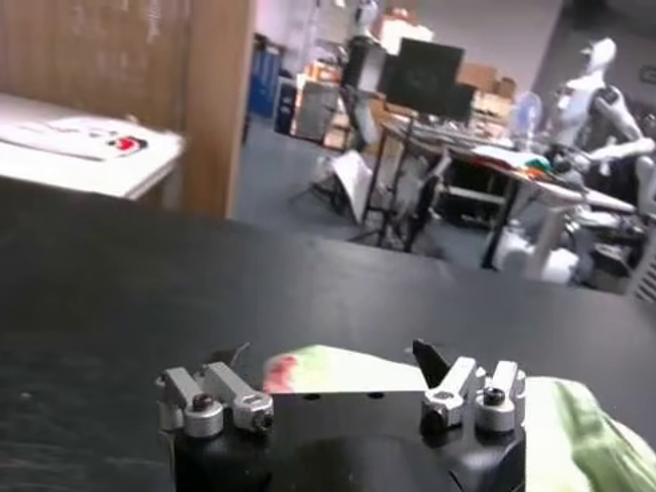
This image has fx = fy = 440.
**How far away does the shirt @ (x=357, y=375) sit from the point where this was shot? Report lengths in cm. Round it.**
30cm.

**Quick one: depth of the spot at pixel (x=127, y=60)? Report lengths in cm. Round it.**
124cm.

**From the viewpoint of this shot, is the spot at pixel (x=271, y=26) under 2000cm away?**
Yes.

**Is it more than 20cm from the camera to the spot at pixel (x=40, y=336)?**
Yes.

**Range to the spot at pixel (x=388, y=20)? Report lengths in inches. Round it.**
250in.

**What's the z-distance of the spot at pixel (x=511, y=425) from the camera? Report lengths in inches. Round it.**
6in.

